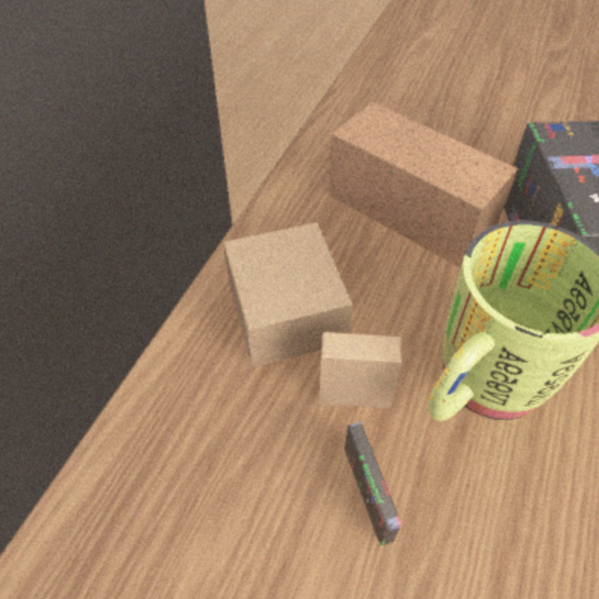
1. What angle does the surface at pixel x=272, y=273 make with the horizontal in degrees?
~0 deg
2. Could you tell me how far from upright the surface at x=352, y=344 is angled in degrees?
~90 deg
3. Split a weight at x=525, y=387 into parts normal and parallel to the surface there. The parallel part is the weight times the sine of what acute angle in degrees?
~87 deg
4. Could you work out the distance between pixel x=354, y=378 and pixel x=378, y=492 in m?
~0.062 m
